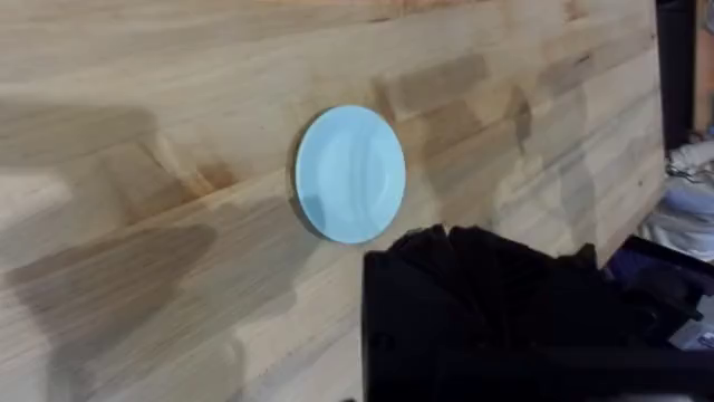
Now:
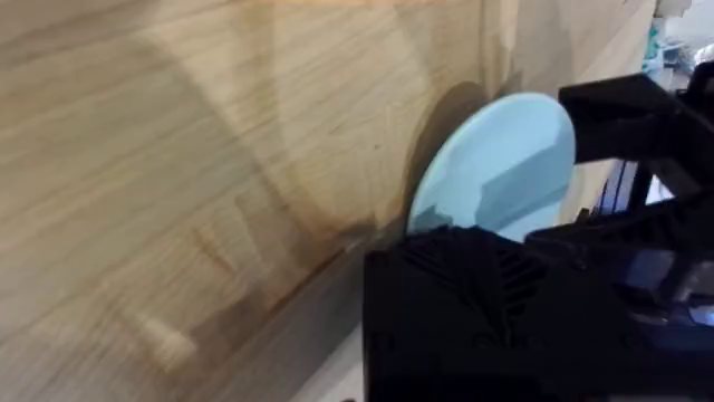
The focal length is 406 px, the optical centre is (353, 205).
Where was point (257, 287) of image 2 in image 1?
[178, 182]
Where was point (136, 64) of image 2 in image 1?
[120, 72]
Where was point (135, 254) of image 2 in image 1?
[115, 144]
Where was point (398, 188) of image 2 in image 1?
[286, 156]
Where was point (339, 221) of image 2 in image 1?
[236, 163]
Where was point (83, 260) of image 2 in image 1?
[93, 140]
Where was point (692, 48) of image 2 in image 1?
out of view
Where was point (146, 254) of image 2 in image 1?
[119, 146]
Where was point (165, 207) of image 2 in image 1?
[129, 128]
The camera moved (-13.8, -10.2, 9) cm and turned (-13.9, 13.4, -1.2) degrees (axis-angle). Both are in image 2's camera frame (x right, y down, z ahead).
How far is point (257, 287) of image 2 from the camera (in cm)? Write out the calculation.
Same point in image 1: (178, 182)
Lens distortion: small
Corrected for the turn = (178, 182) rotated by (13.9, -13.4, 1.2) degrees = (38, 62)
Shift in y = 62 - 287 = -225 px
Pixels from centre = 62 - 205 = -143 px
Depth = (focal length * move down - pixels from centre * move ahead) / shift = (406 * (-10.2) - (-143) * 9) / (-225) = (-4141.2 - (-1287)) / (-225) = -2854.2 / (-225) = 12.7 cm
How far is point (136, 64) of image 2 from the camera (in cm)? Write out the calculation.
Same point in image 1: (120, 72)
Lens distortion: small
Corrected for the turn = (120, 72) rotated by (13.9, -13.4, 1.2) degrees = (-73, -102)
Shift in x = -73 - 136 = -209 px
Pixels from centre = -73 - 353 = -426 px
Depth = (focal length * move right - pixels from centre * move ahead) / shift = (406 * (-13.8) - (-426) * 9) / (-209) = (-5602.8 - (-3834)) / (-209) = -1768.8 / (-209) = 8.5 cm
